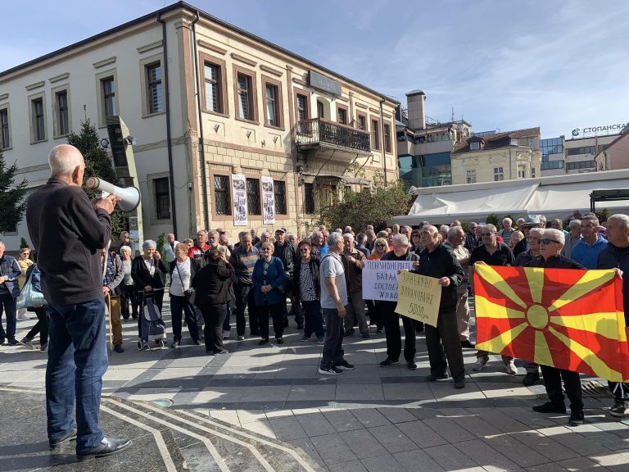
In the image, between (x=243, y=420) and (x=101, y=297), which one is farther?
(x=243, y=420)

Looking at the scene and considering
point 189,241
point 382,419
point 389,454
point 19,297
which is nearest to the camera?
point 389,454

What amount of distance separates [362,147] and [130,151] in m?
15.1

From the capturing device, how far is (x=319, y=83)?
24.7 m

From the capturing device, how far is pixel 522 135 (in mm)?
57375

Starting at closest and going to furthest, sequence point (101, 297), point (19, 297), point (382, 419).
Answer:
point (101, 297) < point (382, 419) < point (19, 297)

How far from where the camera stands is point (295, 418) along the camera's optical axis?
484 centimetres

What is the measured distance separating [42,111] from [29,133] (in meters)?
1.42

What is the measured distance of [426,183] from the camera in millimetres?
42719

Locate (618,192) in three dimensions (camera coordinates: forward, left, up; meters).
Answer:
(12.38, -7.81, 1.10)

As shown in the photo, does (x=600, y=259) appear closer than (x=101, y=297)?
No

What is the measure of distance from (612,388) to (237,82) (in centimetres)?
1838

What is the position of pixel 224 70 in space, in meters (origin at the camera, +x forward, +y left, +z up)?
(19.55, 3.64, 6.69)

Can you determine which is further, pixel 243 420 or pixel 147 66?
pixel 147 66

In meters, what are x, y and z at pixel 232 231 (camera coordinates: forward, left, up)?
(19.62, 3.35, 0.18)

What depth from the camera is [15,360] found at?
7.91 metres

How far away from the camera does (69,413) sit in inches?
140

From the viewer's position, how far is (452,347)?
5637mm

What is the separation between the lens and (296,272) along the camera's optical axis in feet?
28.2

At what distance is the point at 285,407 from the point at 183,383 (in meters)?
1.71

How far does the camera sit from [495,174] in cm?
4947

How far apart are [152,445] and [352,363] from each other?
3.79 metres

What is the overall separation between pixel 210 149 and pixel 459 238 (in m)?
13.8
